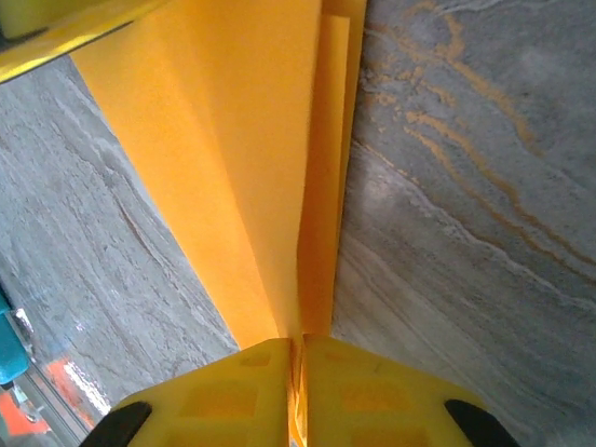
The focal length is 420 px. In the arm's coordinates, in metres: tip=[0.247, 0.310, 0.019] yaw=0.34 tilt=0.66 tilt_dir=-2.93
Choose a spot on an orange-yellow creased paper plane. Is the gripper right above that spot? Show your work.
Orange-yellow creased paper plane: at (224, 93)
Going straight down, the gripper lands at: (311, 344)
Gap right in the picture: about -0.016 m
Gap up in the picture: about 0.056 m
Picture right, in the arm's axes = (cos(yaw), sin(yaw)) = (cos(0.34), sin(0.34)) = (0.943, 0.333)
Picture up, in the arm's axes = (-sin(yaw), cos(yaw)) = (-0.333, 0.943)
Move = gap right * picture right + gap up * picture up = -0.016 * (0.943, 0.333) + 0.056 * (-0.333, 0.943) = (-0.034, 0.047) m
New position = tip + move = (0.247, 0.310) + (-0.034, 0.047) = (0.213, 0.357) m
Length of the move = sqrt((-0.034)^2 + 0.047^2) = 0.058 m
Lined up (within 0.02 m)? 0.058 >= 0.02, so no
